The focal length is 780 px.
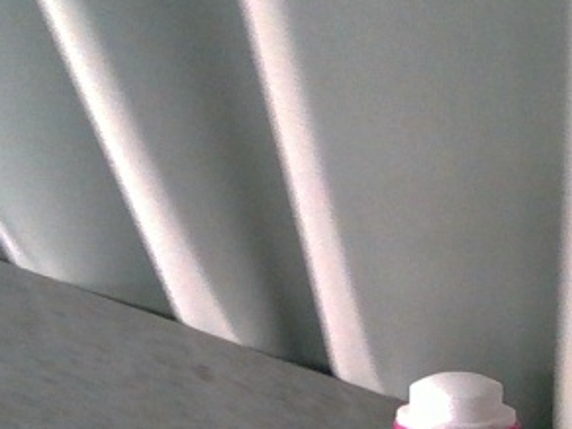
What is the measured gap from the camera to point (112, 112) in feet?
1.275

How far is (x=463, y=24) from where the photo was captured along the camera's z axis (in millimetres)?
289

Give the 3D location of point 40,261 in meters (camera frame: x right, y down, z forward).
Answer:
(-0.166, 0.033, 0.552)

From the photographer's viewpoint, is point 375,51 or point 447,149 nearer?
point 375,51

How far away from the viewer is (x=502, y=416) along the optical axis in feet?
0.282

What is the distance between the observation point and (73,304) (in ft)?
1.748

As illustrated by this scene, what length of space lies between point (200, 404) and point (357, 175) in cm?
17.8

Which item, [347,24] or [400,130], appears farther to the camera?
[400,130]

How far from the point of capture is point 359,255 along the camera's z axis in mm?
350

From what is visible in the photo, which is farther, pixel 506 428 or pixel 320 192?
pixel 320 192

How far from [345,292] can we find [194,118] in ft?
0.376

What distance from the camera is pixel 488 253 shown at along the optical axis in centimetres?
35.3

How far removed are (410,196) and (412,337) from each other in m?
0.084

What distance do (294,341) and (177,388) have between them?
2.97 inches

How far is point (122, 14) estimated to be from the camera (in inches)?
14.27

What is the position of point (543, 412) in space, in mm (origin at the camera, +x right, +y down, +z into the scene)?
(130, 100, 376)

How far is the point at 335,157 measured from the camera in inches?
12.53

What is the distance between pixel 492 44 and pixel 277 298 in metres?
0.224

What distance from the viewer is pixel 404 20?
0.945 ft

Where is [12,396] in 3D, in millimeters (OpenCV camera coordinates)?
(-160, 108, 468)

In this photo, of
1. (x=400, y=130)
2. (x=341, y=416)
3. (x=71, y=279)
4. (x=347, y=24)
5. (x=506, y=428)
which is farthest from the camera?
(x=71, y=279)

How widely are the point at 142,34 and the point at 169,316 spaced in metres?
0.216

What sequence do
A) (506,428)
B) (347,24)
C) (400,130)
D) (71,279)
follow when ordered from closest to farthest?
(506,428), (347,24), (400,130), (71,279)
